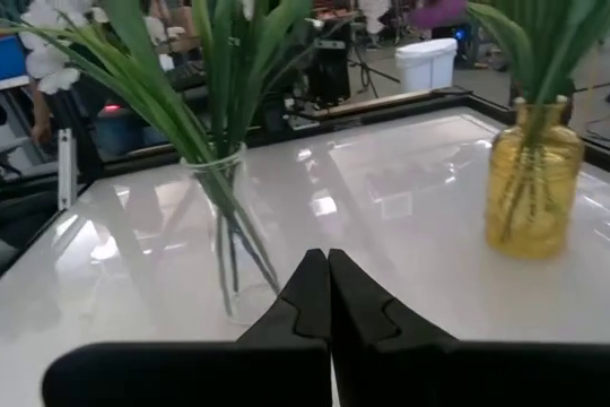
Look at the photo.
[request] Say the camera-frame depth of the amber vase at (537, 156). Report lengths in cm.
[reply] 28.3 centimeters
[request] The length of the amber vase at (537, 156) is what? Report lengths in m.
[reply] 0.131 meters
